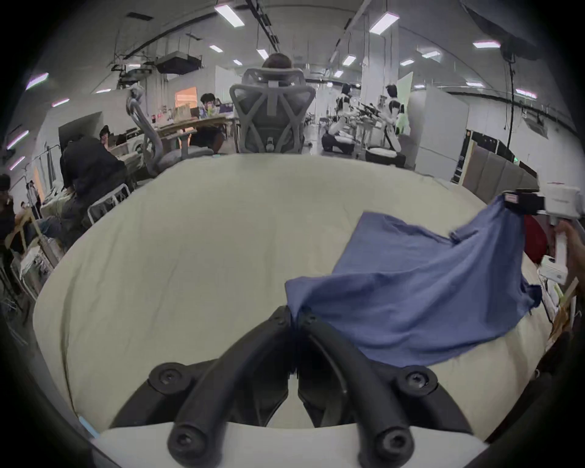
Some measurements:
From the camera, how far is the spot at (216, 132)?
About 192.5 cm.
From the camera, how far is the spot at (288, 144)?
About 117.4 cm.
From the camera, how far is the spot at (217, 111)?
About 161.1 cm.
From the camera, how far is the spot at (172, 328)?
About 16.7 cm.
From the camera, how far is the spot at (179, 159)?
About 108.0 cm.
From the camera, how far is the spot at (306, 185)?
About 53.2 cm.
